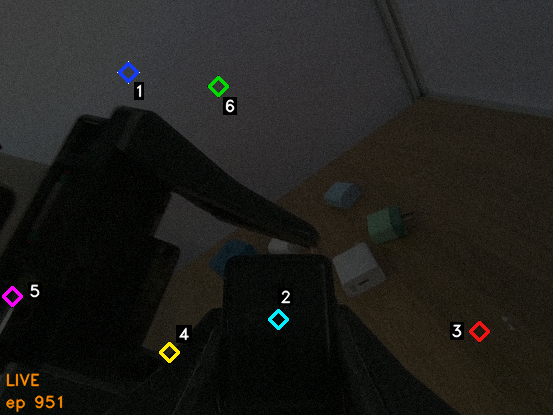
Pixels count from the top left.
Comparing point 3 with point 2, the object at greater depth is point 3.
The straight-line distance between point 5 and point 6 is 23 inches.
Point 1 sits 24 inches from the camera.
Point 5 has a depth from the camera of 5 inches.
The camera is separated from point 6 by 25 inches.
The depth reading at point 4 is 21 inches.
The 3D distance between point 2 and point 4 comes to 21 inches.
